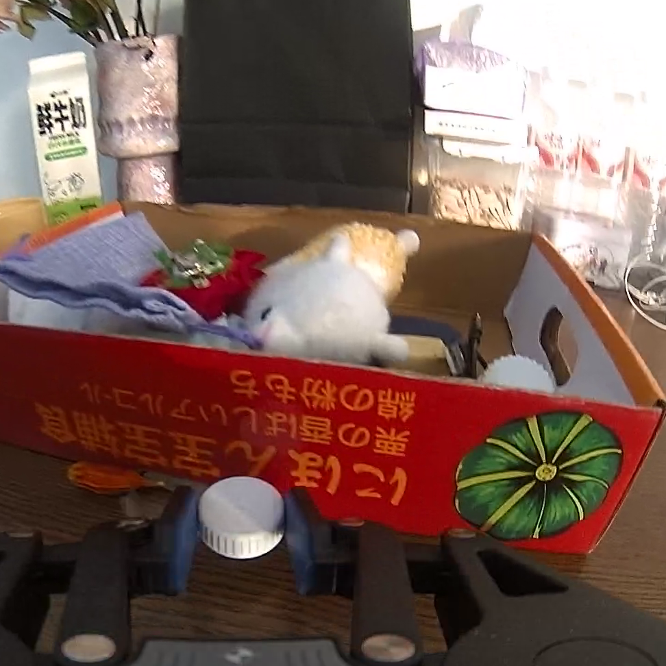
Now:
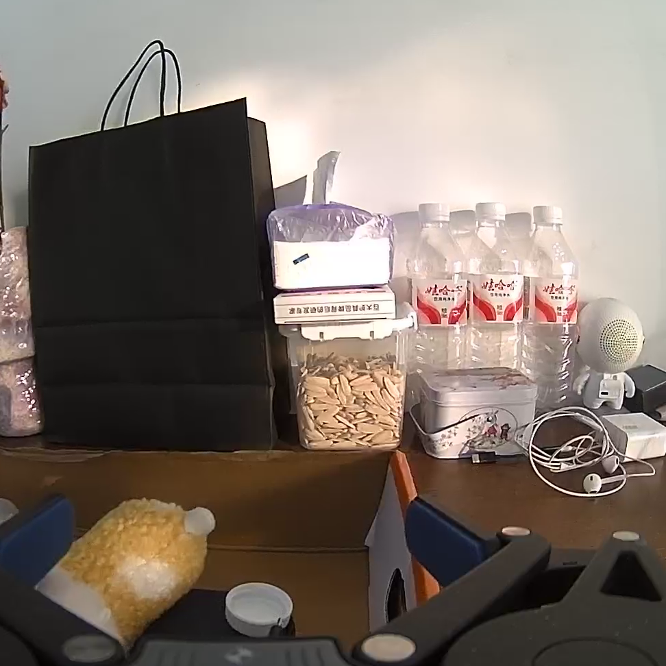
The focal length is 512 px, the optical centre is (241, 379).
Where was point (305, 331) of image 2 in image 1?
[447, 145]
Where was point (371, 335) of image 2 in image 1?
[502, 159]
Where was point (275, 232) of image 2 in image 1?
[428, 59]
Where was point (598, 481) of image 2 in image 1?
out of view
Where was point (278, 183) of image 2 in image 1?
[415, 27]
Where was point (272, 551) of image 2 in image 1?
[426, 310]
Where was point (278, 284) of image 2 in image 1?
[427, 102]
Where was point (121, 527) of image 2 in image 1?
[347, 236]
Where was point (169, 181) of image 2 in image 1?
[328, 6]
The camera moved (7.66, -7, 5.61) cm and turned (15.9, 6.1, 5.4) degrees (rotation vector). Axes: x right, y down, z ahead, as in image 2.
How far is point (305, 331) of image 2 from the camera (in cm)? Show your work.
Match in image 1: (447, 145)
Lens distortion: too large to triangulate
Depth by eye ≈ 42.4 cm
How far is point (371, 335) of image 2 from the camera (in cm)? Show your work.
Match in image 1: (502, 159)
Lens distortion: too large to triangulate
Depth by eye ≈ 41.5 cm
